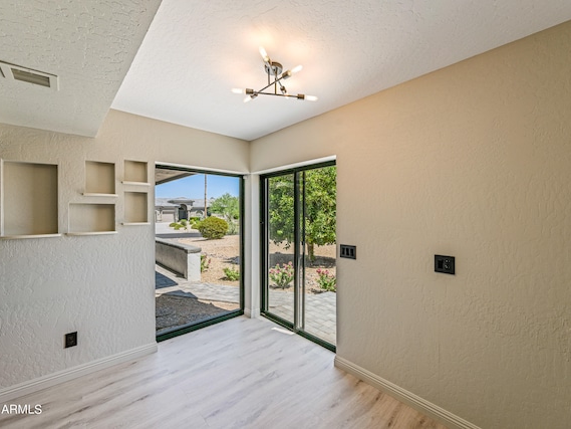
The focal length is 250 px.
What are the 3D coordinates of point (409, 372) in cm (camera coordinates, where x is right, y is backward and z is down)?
(94, -189, 118)

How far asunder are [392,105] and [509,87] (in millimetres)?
711

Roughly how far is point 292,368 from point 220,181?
2.31 metres

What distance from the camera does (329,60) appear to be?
5.43ft

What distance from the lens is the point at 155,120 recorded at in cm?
268

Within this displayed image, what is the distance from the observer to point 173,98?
2212mm

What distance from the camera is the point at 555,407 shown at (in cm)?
133

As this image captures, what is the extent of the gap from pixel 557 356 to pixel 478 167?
111cm

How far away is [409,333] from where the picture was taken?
1.89 meters

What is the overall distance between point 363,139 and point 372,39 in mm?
840

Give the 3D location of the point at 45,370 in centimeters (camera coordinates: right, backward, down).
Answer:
(-196, -212, 127)

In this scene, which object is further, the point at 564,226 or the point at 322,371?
the point at 322,371

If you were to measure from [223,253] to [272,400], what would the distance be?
1891 millimetres

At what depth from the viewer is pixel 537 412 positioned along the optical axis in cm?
138

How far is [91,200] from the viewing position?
2316mm

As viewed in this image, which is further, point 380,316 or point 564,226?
point 380,316

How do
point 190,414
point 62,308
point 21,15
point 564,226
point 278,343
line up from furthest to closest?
point 278,343, point 62,308, point 190,414, point 564,226, point 21,15

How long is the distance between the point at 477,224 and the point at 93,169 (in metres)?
3.13

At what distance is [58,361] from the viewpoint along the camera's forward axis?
218 centimetres

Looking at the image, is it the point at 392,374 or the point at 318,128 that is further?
the point at 318,128

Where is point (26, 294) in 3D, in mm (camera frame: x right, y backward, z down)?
(-2052, -2064, 637)

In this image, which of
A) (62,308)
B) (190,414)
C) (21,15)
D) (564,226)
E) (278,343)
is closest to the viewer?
(21,15)

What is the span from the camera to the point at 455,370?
167cm
